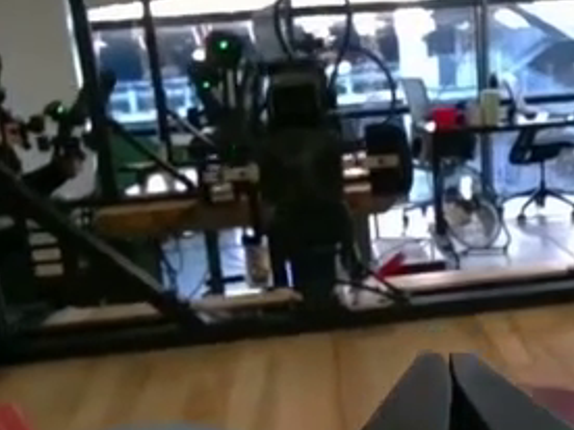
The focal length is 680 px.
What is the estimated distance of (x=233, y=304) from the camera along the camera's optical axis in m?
0.871

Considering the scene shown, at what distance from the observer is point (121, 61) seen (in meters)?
4.528

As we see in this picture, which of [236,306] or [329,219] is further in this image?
[236,306]

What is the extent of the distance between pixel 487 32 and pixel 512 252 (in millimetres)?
1626

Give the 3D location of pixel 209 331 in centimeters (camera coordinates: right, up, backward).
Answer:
(-8.4, -13.0, -76.7)

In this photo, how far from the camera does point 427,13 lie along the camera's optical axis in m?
4.565

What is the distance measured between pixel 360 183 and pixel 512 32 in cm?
433.6

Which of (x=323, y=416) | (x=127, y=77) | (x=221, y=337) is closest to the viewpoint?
(x=323, y=416)

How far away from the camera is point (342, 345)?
2.343 feet

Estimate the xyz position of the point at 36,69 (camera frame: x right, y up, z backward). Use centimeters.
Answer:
(-138.0, 80.6, -414.6)

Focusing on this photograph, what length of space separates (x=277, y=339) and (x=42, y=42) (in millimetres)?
3777

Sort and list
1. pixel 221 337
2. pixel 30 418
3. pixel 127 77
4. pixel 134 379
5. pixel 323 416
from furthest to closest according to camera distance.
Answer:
pixel 127 77 → pixel 221 337 → pixel 134 379 → pixel 30 418 → pixel 323 416

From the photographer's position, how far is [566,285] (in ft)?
2.497

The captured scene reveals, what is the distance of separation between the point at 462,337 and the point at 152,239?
1.258 metres

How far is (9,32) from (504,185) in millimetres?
3090

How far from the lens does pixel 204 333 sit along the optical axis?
0.768 metres

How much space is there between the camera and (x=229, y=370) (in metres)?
0.690

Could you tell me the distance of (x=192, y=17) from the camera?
4.680 m

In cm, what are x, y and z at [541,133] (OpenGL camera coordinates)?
(167.4, 54.0, -430.9)

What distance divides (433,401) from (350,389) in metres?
0.544

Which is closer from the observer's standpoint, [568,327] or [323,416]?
[323,416]

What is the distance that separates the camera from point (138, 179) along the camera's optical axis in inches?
81.52

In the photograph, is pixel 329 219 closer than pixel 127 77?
Yes
